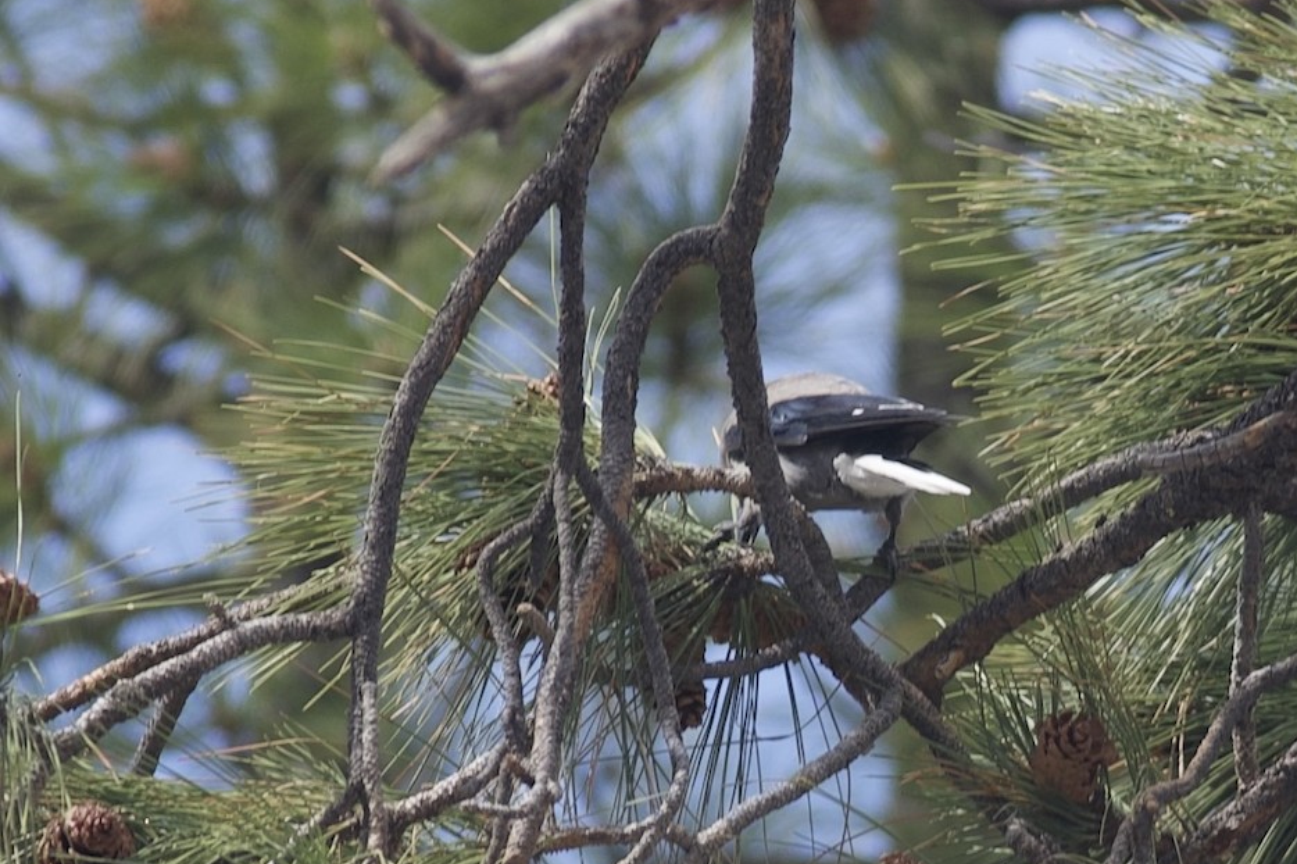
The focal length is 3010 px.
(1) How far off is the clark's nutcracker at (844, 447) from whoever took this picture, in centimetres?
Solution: 259.5 cm.
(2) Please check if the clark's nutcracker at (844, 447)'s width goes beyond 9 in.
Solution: No.
